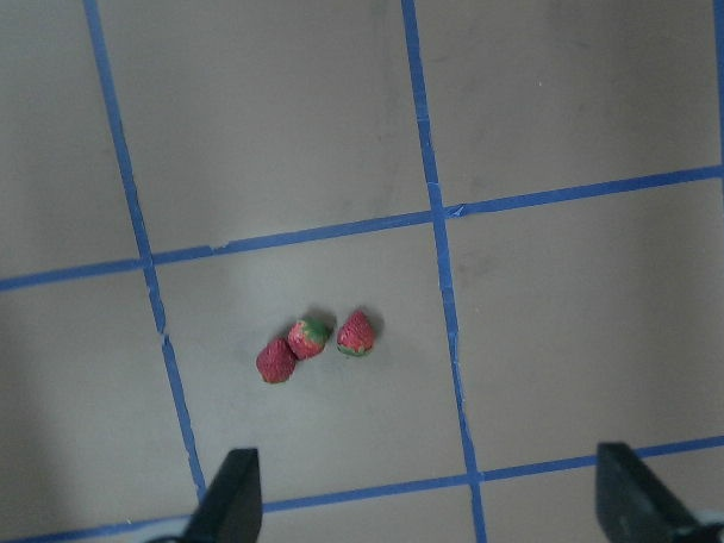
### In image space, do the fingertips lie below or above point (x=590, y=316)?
below

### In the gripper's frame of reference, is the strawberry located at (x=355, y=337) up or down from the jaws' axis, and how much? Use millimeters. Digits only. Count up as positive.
-34

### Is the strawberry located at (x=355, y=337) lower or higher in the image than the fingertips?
higher

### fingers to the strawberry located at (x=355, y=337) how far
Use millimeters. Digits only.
284

